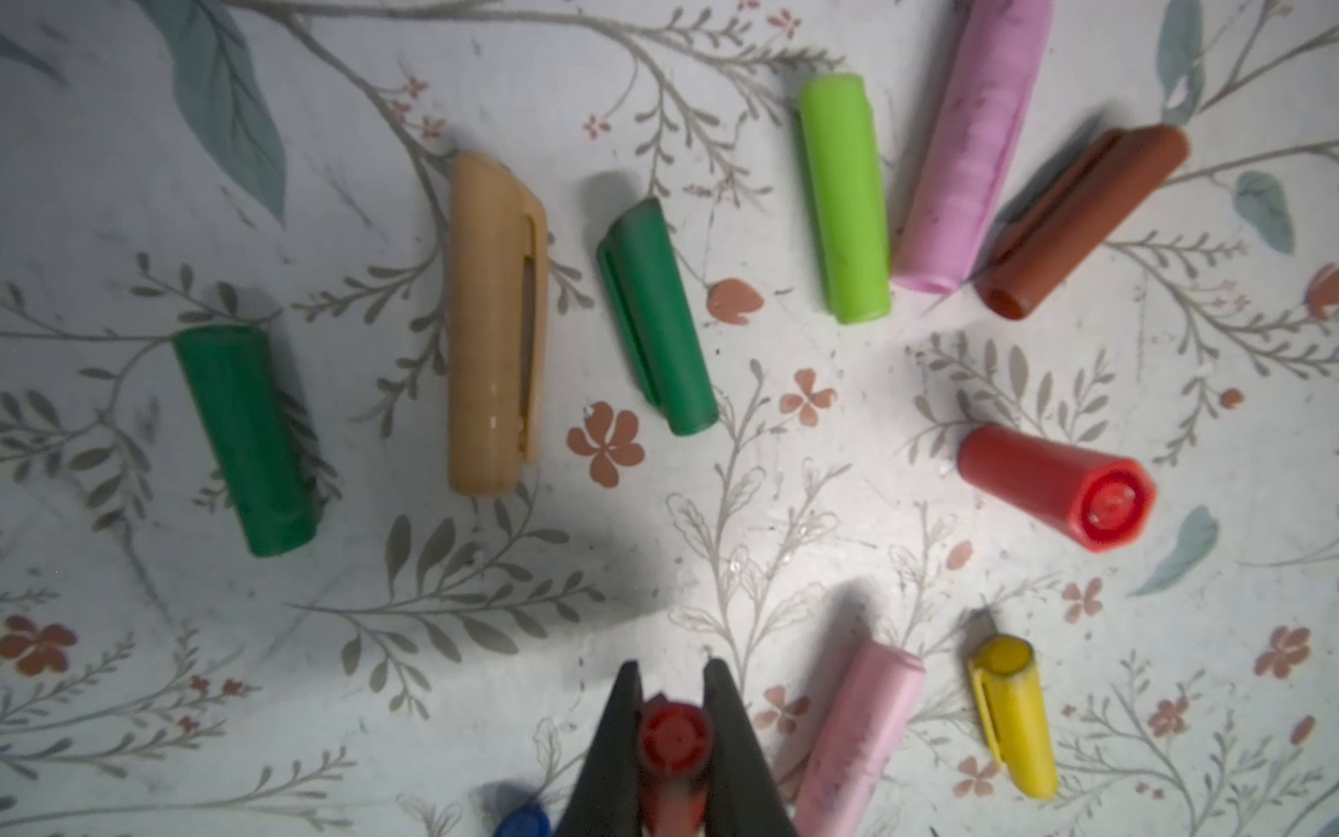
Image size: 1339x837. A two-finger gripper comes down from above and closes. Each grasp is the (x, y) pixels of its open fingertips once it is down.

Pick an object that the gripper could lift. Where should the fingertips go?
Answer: [[974, 550], [1056, 377]]

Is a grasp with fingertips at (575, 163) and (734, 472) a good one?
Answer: Yes

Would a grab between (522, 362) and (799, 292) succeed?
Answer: No

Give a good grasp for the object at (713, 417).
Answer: [[623, 165], [684, 465]]

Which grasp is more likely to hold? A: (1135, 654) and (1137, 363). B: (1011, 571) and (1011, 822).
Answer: B

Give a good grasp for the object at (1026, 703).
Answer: [[909, 743], [1093, 669]]

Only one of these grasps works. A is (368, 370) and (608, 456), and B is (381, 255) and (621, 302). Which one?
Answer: A

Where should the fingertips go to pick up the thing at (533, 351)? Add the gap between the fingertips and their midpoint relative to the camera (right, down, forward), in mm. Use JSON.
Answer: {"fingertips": [[482, 86], [490, 536]], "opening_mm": 82, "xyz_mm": [-37, -16, 94]}

